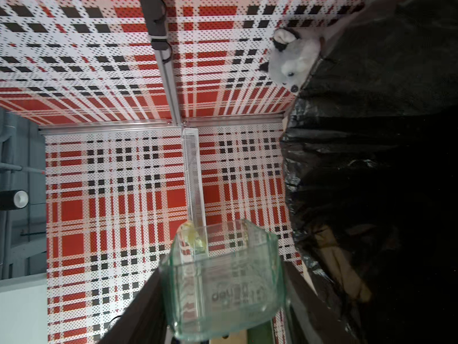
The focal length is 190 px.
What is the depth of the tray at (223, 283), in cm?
7.9
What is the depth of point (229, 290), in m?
0.08
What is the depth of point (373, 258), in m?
0.20
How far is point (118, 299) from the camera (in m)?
0.70
